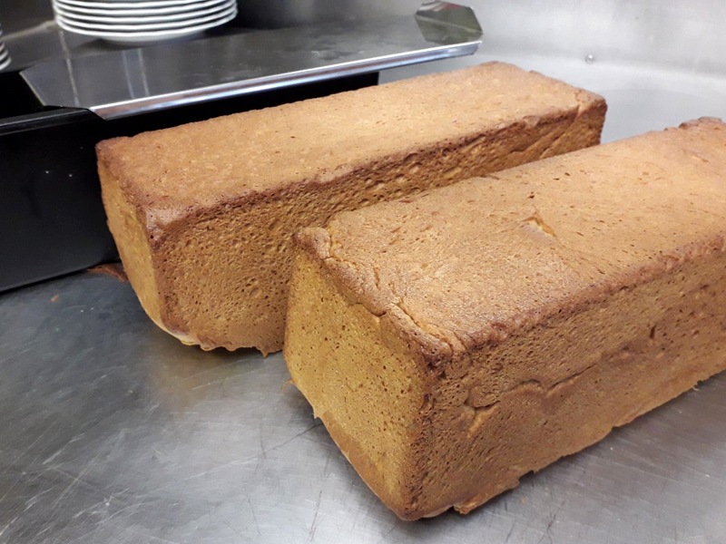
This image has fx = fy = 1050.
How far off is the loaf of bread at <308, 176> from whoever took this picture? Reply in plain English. The range from the camera to the loaf of bread at <308, 176> is 68.4 cm.
